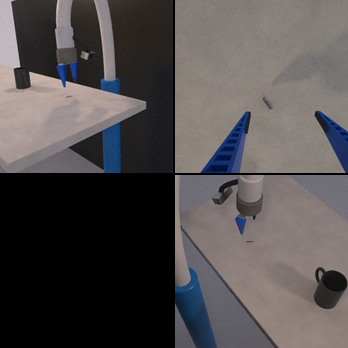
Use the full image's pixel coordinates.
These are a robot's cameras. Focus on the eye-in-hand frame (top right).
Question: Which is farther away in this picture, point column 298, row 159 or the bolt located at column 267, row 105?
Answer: point column 298, row 159

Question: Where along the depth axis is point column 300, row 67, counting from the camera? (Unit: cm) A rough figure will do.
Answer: around 16 centimetres

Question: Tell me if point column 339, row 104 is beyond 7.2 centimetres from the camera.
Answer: yes

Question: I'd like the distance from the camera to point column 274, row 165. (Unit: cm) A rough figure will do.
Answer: around 22 centimetres

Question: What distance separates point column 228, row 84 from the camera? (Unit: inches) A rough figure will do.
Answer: around 6 inches

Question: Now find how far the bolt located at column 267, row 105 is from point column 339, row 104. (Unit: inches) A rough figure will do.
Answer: around 5 inches

